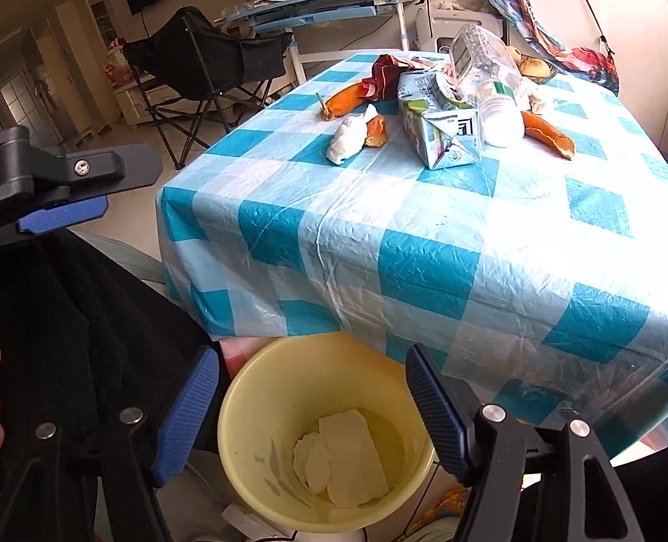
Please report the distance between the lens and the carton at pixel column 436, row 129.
Somewhere near 19.3 centimeters.

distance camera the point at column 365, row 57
About 47.8 centimeters.

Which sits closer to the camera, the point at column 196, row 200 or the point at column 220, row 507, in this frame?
The nearer one is the point at column 196, row 200.

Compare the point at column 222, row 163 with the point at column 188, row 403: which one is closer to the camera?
The closer one is the point at column 188, row 403.

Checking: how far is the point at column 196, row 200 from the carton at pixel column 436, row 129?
19.3 centimeters or so.

